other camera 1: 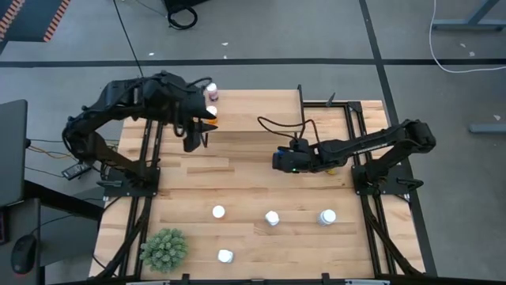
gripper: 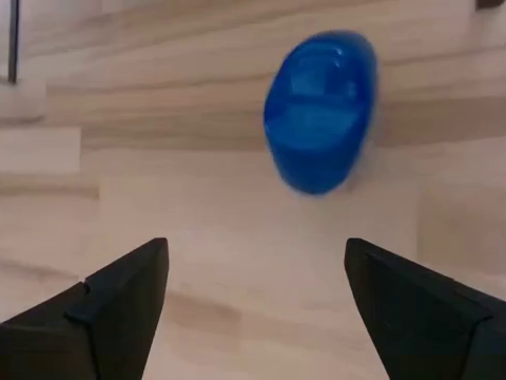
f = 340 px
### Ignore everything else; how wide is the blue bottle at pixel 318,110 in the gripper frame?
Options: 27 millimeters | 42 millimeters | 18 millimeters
42 millimeters

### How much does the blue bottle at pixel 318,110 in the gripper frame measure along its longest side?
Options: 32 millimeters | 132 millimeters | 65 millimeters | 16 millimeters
65 millimeters

